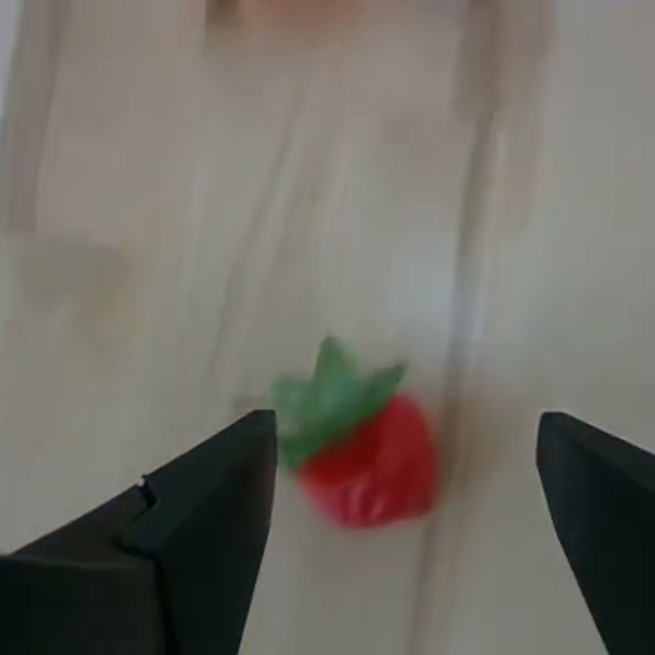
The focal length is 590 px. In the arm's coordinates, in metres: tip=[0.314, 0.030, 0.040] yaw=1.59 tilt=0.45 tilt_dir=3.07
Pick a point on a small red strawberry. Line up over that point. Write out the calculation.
Small red strawberry: at (357, 448)
Going straight down, the gripper lands at: (403, 431)
Offset right in the picture ≈ -0.009 m
Offset up in the picture ≈ -0.004 m
Picture right, in the arm's axes = (cos(yaw), sin(yaw)) = (cos(1.59), sin(1.59)) = (-0.019, 1.000)
Picture up, in the arm's axes = (-sin(yaw), cos(yaw)) = (-1.000, -0.019)
Move = offset right * picture right + offset up * picture up = -0.009 * (-0.019, 1.000) + (-0.004) * (-1.000, -0.019) = (0.004, -0.009) m
New position = tip + move = (0.314, 0.030) + (0.004, -0.009) = (0.318, 0.021) m
Length of the move = sqrt(0.004^2 + (-0.009)^2) = 0.010 m
Lined up to begin with (within 0.02 m)? 0.010 < 0.02, so yes
